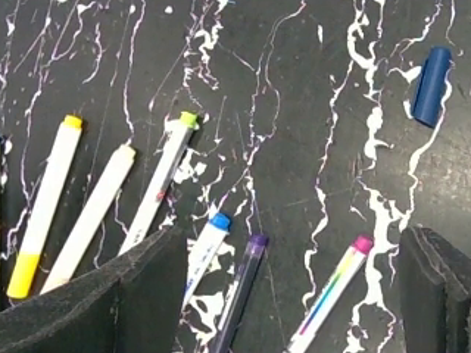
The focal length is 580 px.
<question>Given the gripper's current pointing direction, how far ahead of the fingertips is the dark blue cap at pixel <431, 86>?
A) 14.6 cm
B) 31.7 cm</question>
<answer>A) 14.6 cm</answer>
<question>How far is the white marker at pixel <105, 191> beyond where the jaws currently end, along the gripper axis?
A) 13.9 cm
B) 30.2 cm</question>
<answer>A) 13.9 cm</answer>
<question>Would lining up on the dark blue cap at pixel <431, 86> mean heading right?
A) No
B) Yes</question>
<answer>B) Yes</answer>
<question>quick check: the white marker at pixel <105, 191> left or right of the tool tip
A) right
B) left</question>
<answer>B) left</answer>
